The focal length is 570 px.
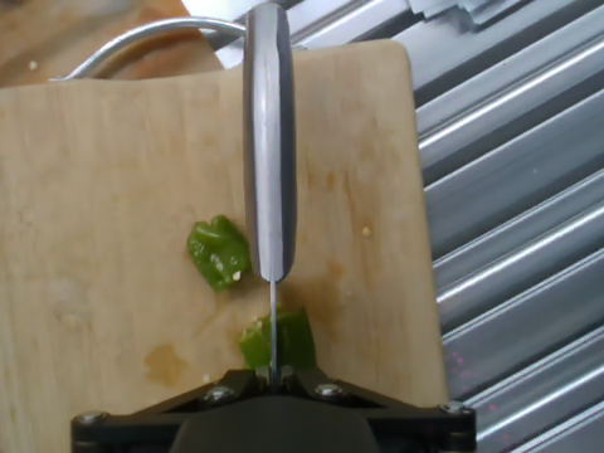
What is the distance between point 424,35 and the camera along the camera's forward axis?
1.002ft

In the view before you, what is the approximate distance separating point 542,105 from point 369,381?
0.572 feet

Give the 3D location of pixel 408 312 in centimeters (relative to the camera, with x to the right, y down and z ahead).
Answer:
(5.5, 4.5, 29.7)

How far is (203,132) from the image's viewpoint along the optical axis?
0.946 feet

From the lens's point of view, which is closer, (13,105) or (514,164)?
(13,105)

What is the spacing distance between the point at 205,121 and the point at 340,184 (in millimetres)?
76

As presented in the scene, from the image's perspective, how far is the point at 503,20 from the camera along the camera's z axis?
12.03 inches

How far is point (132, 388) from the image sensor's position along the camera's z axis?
29.7 cm

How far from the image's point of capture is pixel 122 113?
28.7 centimetres

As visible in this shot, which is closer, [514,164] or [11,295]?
[11,295]

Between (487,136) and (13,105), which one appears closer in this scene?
(13,105)

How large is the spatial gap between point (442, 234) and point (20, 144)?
226mm

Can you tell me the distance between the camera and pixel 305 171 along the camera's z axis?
29.1cm

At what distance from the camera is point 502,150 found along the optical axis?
31.1 centimetres

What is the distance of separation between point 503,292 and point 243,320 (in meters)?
0.144

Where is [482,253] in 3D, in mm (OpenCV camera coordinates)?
(99, 15, 315)

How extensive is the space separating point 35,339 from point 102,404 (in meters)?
0.049

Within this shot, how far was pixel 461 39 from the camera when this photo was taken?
0.306m

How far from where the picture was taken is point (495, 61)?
0.307m

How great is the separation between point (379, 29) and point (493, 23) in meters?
0.061

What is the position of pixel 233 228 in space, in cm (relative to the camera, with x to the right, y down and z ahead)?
(-3.4, 0.1, 28.0)
